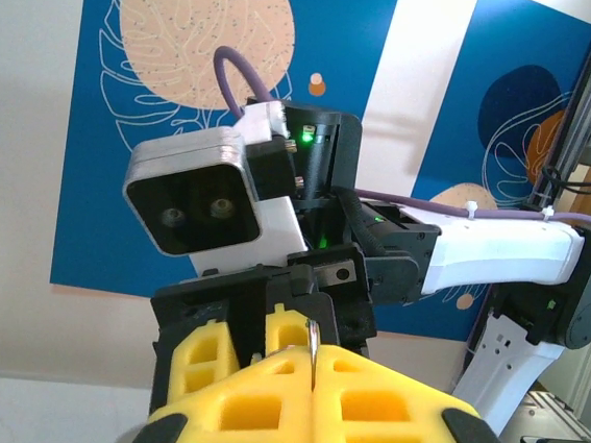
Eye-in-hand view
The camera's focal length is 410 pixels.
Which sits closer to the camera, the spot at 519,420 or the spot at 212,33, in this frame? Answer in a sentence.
That would be the spot at 212,33.
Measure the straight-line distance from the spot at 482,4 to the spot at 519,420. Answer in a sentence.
The distance is about 0.794 m.
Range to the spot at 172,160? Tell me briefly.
Roughly 0.138 m from the viewpoint.
